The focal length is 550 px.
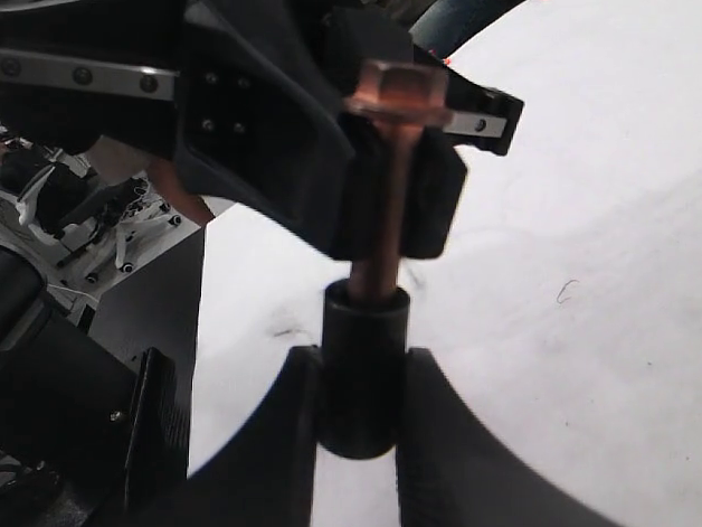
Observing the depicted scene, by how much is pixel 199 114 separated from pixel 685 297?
0.244m

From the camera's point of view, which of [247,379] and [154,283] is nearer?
[247,379]

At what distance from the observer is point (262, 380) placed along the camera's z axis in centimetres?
38.5

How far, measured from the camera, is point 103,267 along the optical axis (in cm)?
309.8

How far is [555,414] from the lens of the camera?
0.251 m

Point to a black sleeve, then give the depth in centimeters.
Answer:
(362, 366), 10.6 centimeters

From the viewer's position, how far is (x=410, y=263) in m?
0.396

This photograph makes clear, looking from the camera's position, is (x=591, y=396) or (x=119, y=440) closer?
(x=591, y=396)

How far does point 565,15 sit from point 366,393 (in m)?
0.610

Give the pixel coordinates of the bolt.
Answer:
(396, 163)

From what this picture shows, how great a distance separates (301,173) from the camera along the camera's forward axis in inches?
4.00

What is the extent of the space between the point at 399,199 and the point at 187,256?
57.5 cm

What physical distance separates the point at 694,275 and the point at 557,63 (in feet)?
1.039

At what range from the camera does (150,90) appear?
0.116 metres

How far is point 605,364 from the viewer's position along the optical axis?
0.841 feet

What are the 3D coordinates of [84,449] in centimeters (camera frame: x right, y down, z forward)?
(-19.2, 13.3, 40.8)

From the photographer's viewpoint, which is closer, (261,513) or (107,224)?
(261,513)

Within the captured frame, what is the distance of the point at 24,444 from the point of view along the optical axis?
39.8 centimetres

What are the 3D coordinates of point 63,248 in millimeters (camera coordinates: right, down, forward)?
(-1801, -93, 3485)
